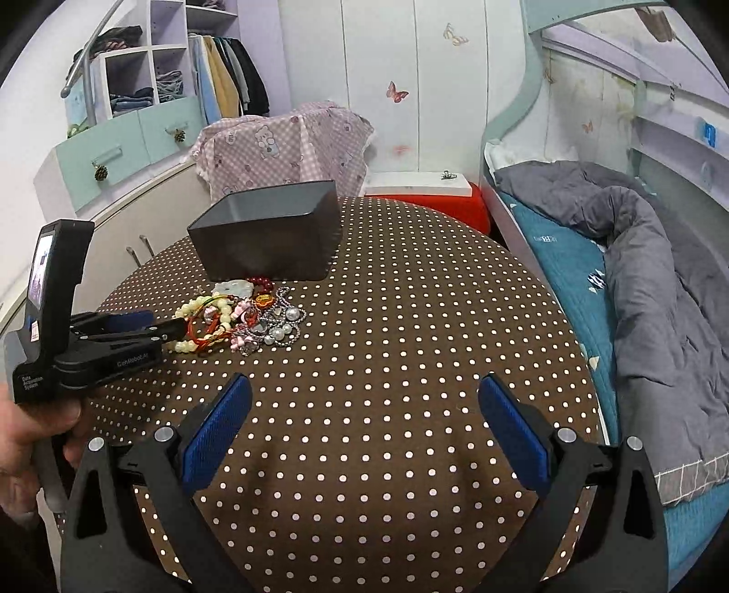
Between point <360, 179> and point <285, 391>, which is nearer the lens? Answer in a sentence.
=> Point <285, 391> is nearer.
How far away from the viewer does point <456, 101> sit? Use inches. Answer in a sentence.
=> It's 48.2 inches away.
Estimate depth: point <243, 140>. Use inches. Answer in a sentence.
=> Its depth is about 34.4 inches.
